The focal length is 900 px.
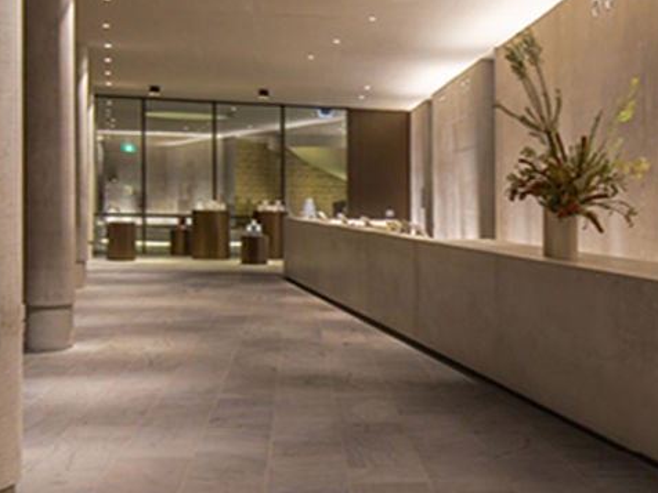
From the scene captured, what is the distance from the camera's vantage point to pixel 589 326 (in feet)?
15.9

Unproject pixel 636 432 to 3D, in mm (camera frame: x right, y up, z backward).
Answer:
(1529, -923, -4380)

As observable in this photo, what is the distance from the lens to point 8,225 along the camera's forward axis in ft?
9.84

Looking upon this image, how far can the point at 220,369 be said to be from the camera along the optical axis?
22.8ft

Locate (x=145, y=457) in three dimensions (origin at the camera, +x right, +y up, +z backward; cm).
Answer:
(-88, -103, -459)

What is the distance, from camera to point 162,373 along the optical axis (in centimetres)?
681

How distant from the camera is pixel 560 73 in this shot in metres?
9.17

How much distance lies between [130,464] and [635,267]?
2.90 meters

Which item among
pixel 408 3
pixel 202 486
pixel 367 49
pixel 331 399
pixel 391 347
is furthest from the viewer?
pixel 367 49

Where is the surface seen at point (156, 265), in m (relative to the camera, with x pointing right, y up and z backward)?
(-3.38, -0.36, -18.46)

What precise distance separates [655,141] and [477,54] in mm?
7591

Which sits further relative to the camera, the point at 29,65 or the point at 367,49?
the point at 367,49

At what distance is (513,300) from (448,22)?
20.9ft

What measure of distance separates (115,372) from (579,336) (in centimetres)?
359

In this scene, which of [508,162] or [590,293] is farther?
[508,162]

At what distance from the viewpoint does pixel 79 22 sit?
471 inches

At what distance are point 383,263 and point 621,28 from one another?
3283 millimetres

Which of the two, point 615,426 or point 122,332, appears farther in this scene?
point 122,332

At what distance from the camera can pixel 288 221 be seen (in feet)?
50.6

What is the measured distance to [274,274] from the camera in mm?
16501

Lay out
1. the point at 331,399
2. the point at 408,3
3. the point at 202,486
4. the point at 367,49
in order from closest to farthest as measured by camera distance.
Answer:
the point at 202,486 < the point at 331,399 < the point at 408,3 < the point at 367,49

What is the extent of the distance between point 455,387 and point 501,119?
6983 mm

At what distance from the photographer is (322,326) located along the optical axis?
30.8ft
